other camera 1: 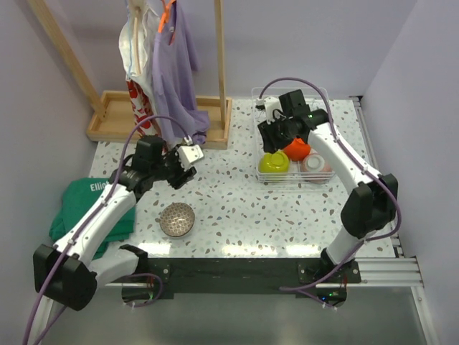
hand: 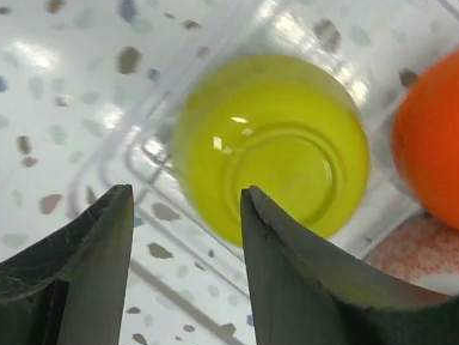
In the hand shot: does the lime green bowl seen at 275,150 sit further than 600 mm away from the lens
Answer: No.
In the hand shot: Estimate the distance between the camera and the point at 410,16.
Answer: About 298 mm.
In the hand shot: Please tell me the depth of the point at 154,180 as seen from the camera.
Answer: About 330 mm.
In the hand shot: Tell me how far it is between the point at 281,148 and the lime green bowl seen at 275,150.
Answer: About 3 mm.
